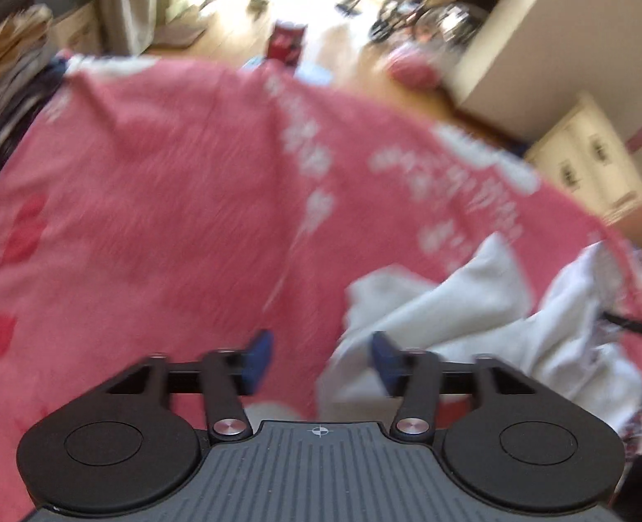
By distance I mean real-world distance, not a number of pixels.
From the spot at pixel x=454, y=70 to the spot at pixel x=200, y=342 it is 1.57m.
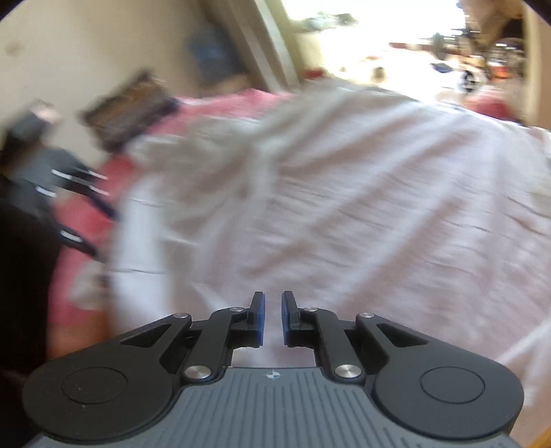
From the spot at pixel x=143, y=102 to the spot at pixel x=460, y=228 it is 0.76m.
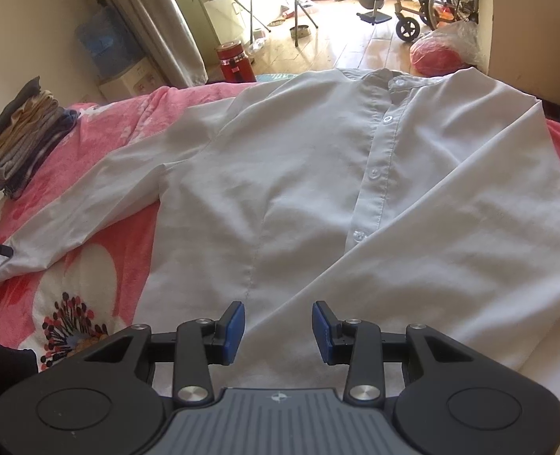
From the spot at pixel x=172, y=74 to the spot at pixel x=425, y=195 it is 1.61m.
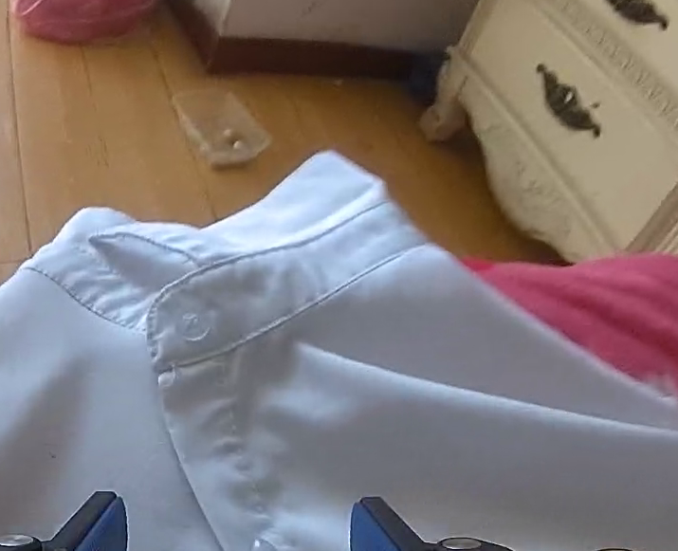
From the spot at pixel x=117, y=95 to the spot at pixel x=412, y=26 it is 0.56m.
